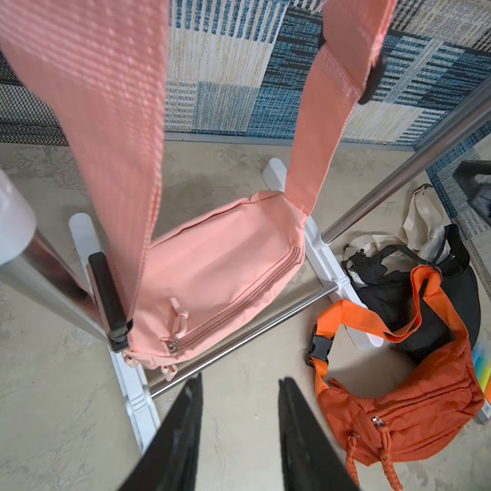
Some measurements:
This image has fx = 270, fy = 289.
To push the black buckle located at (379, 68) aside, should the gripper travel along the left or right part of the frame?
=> right
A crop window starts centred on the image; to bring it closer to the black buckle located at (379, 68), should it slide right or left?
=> right
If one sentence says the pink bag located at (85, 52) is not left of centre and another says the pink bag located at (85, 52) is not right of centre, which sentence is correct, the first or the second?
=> the second
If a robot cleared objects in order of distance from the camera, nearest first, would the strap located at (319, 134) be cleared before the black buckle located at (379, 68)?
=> no
